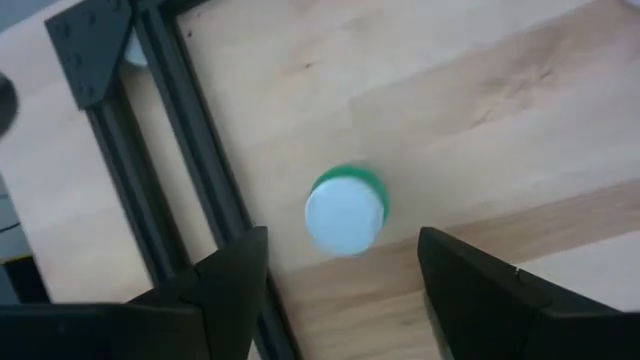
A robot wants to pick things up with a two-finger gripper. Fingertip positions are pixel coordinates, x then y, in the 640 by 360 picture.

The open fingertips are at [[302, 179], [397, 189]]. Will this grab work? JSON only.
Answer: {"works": true}

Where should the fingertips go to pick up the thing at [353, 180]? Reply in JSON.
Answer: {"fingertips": [[297, 183], [399, 226]]}

